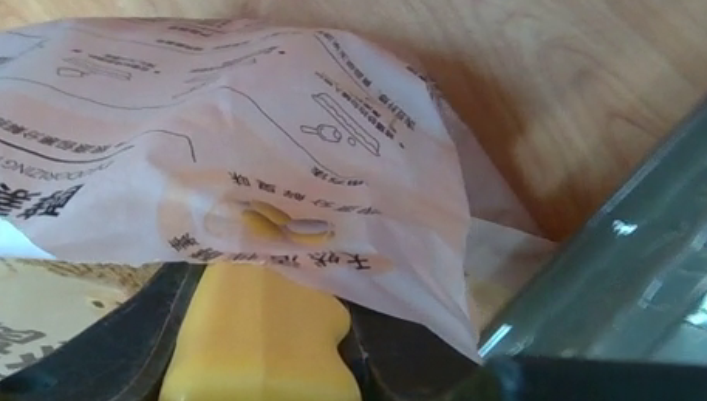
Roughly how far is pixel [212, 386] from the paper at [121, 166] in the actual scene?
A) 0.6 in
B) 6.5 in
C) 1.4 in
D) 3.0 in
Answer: D)
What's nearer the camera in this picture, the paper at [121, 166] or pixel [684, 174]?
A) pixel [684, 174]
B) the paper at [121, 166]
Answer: B)
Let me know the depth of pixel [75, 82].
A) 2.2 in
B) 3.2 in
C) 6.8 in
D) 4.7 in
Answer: C)
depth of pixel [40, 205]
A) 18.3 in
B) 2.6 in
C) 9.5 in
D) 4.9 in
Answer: D)
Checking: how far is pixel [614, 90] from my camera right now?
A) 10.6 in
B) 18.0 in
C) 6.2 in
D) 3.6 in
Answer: A)
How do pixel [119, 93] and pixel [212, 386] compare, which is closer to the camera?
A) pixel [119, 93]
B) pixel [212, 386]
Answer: B)
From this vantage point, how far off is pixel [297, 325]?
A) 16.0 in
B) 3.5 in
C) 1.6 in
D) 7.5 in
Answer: B)
